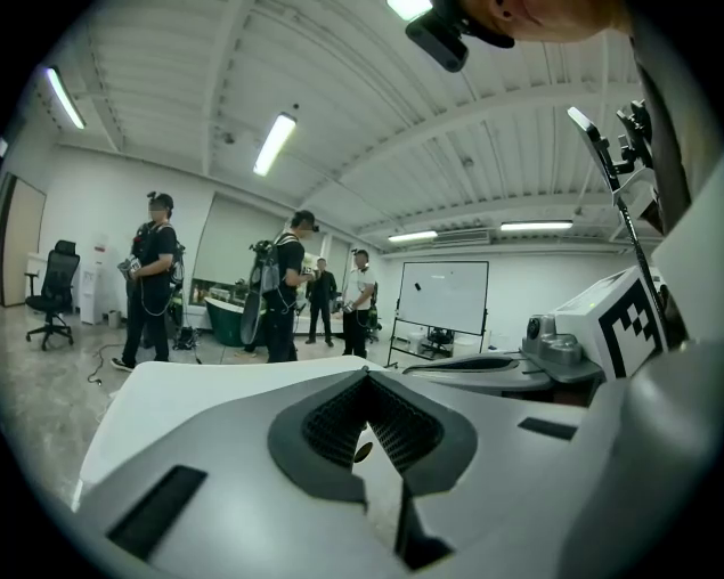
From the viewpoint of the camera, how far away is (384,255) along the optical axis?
205.94 inches

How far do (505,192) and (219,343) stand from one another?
4932 mm

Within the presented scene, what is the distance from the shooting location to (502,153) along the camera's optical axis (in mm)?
1312

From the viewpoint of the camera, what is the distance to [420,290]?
2409 millimetres

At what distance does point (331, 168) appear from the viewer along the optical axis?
2.265m

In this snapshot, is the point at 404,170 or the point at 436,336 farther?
the point at 436,336

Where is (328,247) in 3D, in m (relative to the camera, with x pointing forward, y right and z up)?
(4.198, -0.827, 1.040)

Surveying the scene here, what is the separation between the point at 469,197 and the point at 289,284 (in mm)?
2952

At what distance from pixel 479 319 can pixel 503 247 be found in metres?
2.509

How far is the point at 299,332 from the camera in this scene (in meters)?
3.608

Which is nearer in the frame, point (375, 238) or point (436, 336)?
point (436, 336)

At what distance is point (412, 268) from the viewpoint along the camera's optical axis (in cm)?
253.5

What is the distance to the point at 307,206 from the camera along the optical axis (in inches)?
136.81

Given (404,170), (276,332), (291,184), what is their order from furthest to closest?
(291,184)
(404,170)
(276,332)

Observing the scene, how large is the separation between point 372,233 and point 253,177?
2824mm

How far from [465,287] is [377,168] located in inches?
80.27

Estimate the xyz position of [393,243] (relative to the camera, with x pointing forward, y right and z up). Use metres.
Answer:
(4.993, 0.951, 1.382)

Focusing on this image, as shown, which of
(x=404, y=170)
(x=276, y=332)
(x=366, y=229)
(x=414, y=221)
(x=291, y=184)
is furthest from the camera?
(x=366, y=229)

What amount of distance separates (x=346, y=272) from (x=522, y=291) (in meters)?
4.392

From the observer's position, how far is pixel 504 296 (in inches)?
128.63

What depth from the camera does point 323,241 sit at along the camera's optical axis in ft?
13.618

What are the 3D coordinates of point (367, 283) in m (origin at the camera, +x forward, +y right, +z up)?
(2.400, 0.080, 0.088)

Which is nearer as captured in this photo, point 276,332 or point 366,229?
point 276,332
